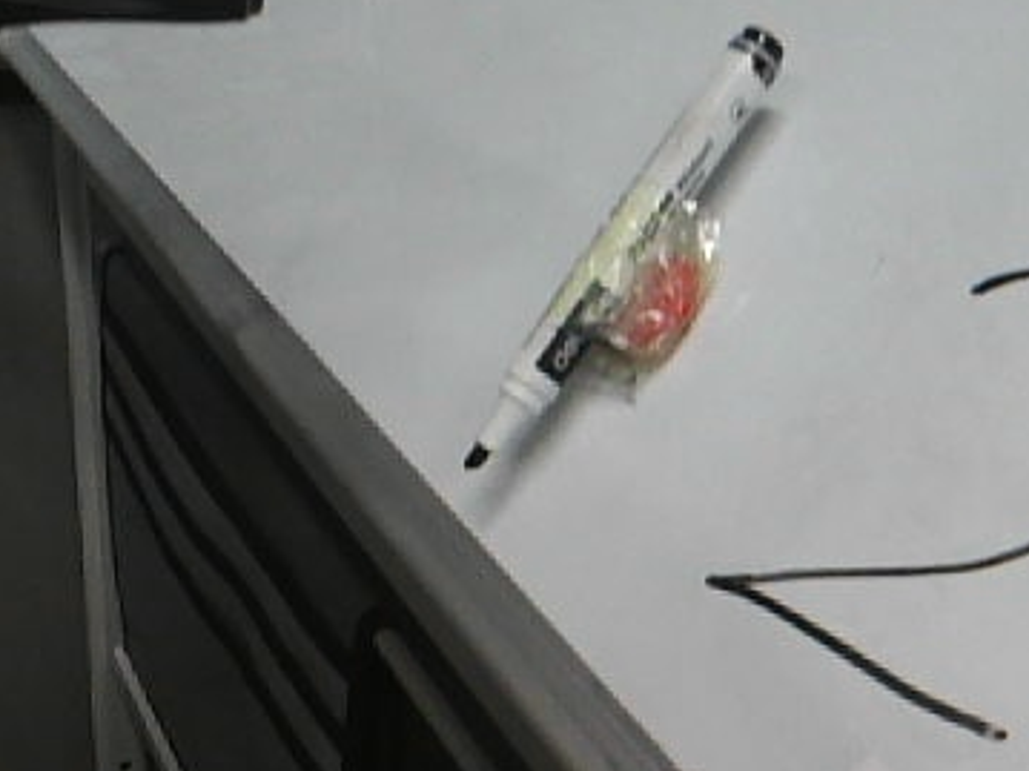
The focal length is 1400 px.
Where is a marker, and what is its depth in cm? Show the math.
Pixel: (703, 133)
Opposite edges: (470, 469), (769, 35)
Size in pixels = √((769 − 470)² + (469 − 35)²) = 527 px
Physical size ≈ 13.6 cm
Depth = focal length × physical size / size in pixels = 1400 × 13.6 / 527 = 36.1 cm
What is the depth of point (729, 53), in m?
0.370
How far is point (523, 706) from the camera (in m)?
0.334
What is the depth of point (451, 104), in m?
0.488
